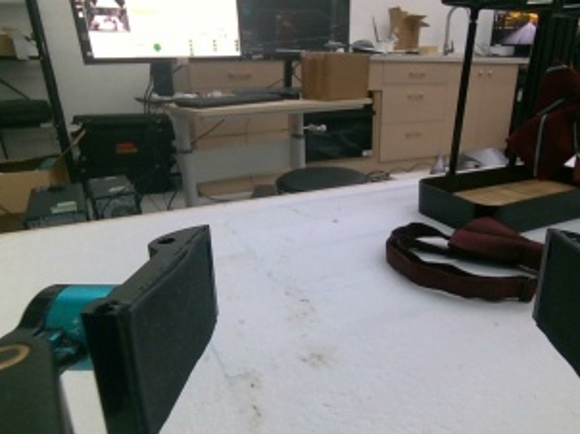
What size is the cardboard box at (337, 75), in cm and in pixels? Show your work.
Actual size ≈ 26.4 cm
Edge pixels: (302, 75), (367, 75)
Apparent size = 367 − 302 = 65 px
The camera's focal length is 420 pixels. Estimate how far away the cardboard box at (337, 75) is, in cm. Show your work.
Depth = focal length × actual size / apparent size = 420 × 26.4 / 65 = 170.6 cm
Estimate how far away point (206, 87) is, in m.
2.35
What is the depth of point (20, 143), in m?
2.44
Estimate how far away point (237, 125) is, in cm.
243.7
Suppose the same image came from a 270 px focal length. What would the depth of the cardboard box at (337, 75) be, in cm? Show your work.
Depth = focal length × actual size / apparent size = 270 × 26.4 / 65 = 109.7 cm
